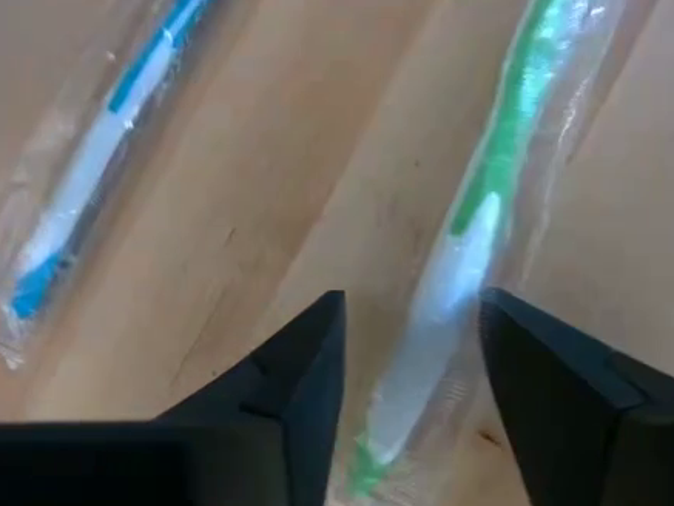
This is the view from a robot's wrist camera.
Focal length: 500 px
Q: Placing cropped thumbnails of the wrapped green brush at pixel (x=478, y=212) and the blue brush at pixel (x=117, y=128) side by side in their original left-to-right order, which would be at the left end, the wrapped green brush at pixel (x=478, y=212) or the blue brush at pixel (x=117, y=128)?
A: the blue brush
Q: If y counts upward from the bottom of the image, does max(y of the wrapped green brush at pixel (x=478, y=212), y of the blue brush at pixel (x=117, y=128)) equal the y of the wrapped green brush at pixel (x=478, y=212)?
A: no
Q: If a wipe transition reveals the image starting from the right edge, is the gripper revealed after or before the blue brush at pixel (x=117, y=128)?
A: before
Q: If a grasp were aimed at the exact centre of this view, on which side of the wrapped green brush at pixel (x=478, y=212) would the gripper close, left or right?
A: left
